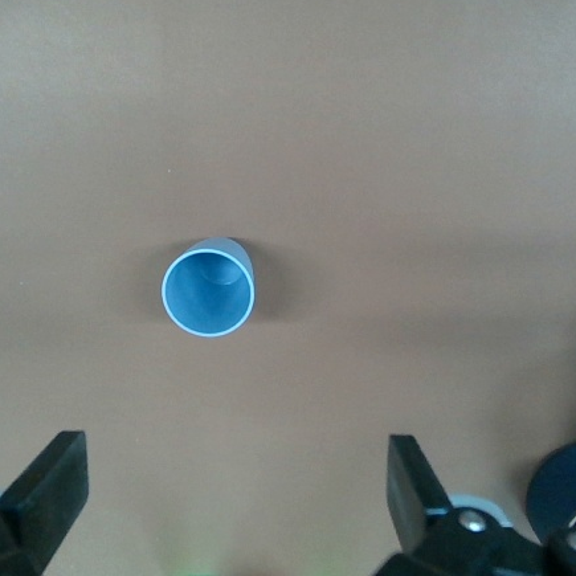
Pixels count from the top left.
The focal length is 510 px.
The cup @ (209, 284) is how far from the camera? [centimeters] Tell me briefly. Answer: Estimated at 53.3 cm.
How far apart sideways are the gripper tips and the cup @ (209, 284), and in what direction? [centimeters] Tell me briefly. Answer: Close to 5.4 cm left.
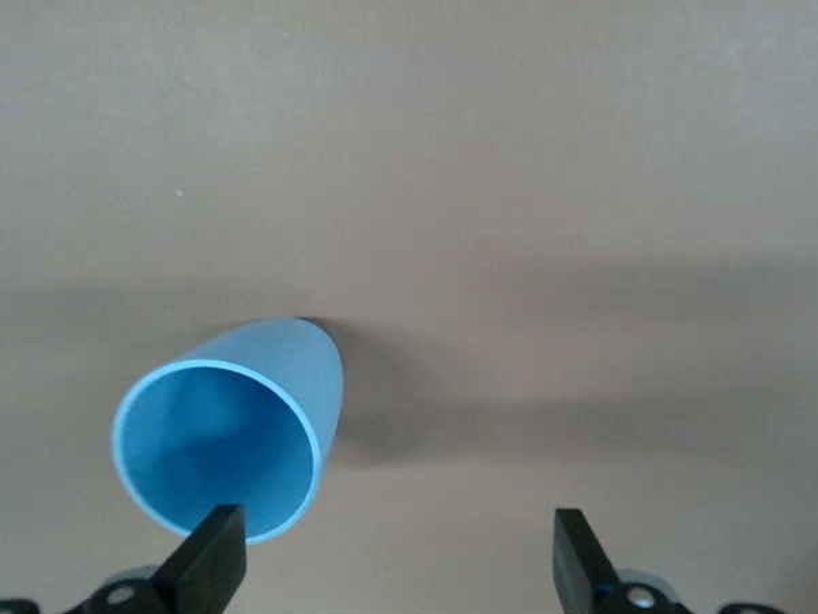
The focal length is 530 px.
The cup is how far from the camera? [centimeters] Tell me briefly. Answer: Estimated at 26.7 cm.
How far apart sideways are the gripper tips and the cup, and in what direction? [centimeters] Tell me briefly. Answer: Close to 9.3 cm left.
